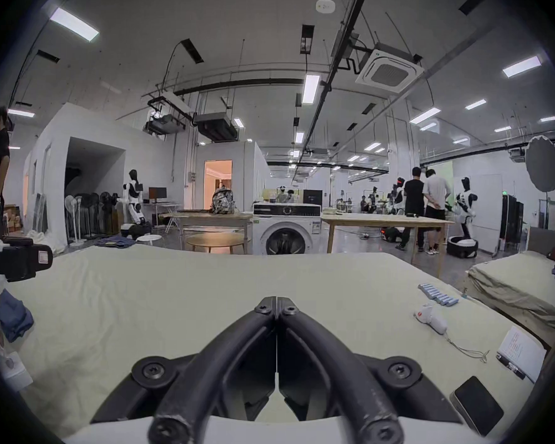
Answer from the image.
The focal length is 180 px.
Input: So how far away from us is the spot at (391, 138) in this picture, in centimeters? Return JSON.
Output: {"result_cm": 539.2}
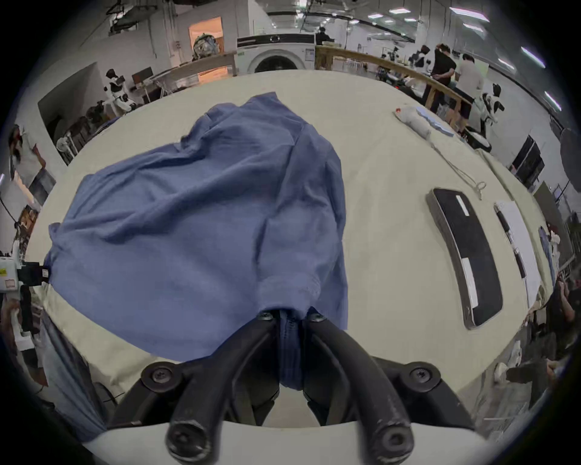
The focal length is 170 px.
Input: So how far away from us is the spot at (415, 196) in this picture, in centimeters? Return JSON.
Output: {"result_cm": 16.3}
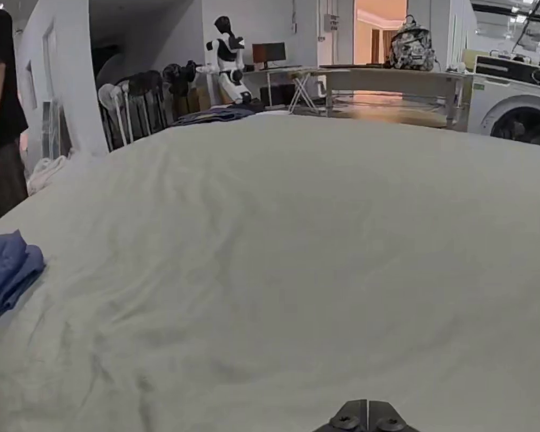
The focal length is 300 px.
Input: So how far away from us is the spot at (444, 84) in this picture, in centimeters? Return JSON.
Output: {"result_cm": 125.4}
